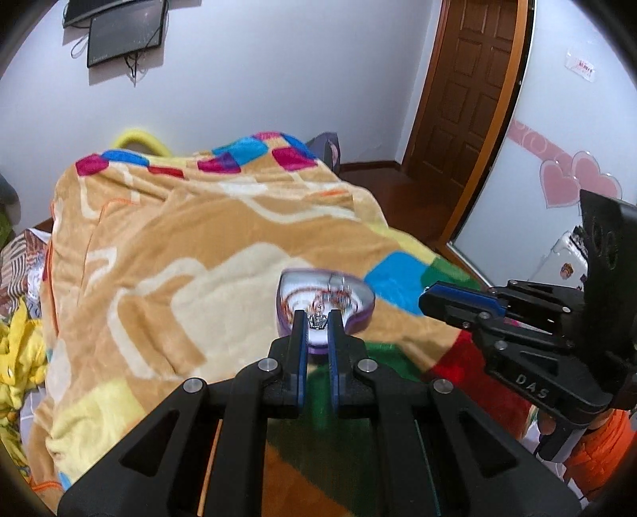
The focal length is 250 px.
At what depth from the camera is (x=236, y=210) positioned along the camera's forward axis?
1.089 feet

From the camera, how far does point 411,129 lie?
5.964 feet

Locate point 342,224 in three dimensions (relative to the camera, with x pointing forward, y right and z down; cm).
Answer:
(37.9, 3.8, -5.0)

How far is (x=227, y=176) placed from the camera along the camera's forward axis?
59.5cm

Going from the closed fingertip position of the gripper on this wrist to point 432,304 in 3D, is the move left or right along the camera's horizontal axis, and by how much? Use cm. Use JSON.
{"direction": "right", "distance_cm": 7.5}

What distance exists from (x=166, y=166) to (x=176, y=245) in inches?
16.16

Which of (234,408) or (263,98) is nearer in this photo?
(234,408)

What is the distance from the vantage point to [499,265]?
983mm

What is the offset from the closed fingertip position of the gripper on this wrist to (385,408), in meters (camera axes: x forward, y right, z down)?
(-0.072, 0.019, 0.009)

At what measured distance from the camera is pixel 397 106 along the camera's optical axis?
5.484 feet

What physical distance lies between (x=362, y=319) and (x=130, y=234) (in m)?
0.369

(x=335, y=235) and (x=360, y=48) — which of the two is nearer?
(x=335, y=235)

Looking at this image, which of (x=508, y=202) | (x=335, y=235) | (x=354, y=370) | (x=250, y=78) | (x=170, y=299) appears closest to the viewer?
(x=354, y=370)

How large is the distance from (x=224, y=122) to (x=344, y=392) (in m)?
1.430

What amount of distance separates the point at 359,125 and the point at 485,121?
37.68 inches

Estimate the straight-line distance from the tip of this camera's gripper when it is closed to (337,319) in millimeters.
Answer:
21

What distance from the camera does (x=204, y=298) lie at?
0.806ft

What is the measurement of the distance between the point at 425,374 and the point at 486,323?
0.123 metres

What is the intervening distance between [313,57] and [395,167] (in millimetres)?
1324

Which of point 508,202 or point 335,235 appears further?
point 508,202

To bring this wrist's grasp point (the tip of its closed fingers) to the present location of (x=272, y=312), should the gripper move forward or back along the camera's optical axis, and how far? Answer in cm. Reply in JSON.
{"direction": "forward", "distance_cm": 12.1}

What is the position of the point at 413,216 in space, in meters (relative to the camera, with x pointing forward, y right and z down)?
(1.585, 0.651, -0.271)

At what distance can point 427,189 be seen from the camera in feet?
6.225

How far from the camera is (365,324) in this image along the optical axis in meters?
0.241

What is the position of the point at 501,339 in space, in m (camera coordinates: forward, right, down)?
(0.095, 0.095, 0.043)

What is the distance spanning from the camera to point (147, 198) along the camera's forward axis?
415mm

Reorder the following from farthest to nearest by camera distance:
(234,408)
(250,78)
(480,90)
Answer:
(480,90) > (250,78) > (234,408)
